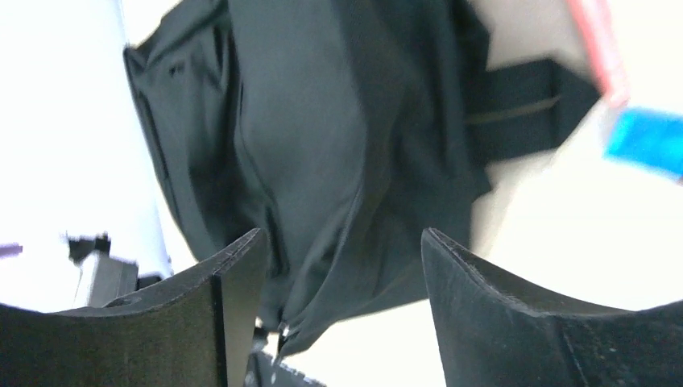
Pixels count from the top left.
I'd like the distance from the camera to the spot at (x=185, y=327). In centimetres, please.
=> 7.5 cm
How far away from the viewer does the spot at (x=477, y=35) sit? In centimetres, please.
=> 21.1 cm
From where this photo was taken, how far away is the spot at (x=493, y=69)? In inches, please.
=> 8.2 in
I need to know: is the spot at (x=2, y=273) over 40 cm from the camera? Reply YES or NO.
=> YES
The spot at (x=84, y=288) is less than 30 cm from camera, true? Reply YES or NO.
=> YES
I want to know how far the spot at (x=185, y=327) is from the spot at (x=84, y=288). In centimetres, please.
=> 14.1 cm
